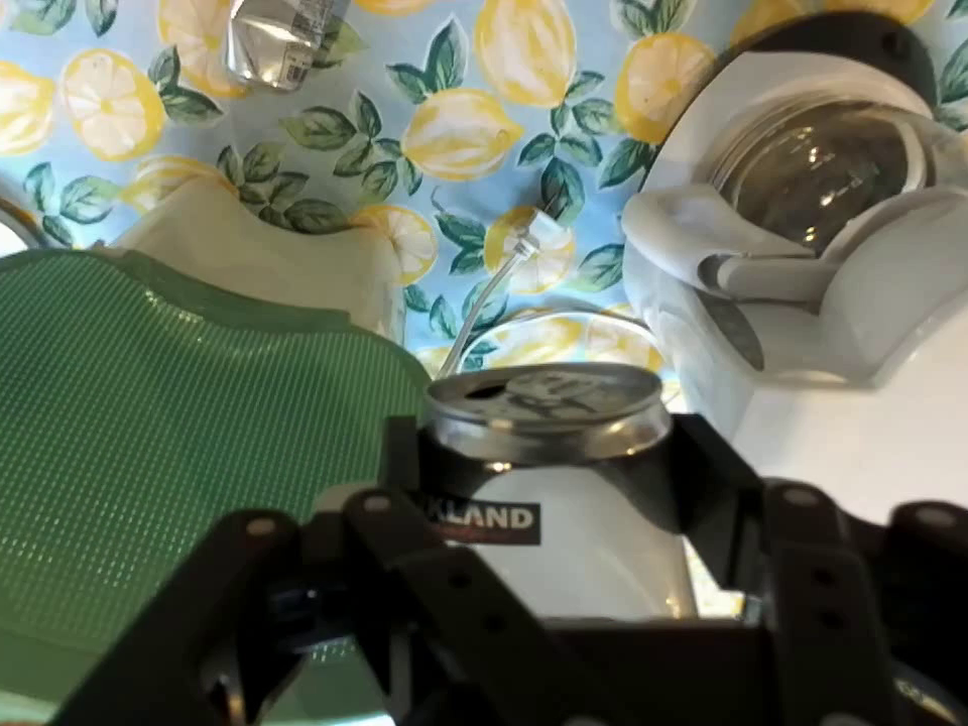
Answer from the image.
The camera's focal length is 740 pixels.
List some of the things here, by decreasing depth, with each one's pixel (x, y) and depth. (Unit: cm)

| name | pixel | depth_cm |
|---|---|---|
| beige plastic container | [201, 231] | 48.6 |
| crushed silver can | [274, 44] | 48.1 |
| round metal lid | [559, 412] | 14.4 |

